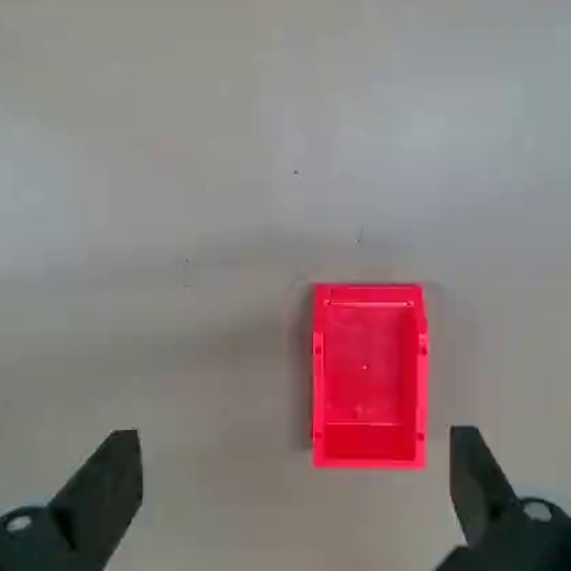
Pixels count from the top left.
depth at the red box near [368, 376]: 58.0 centimeters
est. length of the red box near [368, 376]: 18.8 centimeters
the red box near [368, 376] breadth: 11.3 centimeters
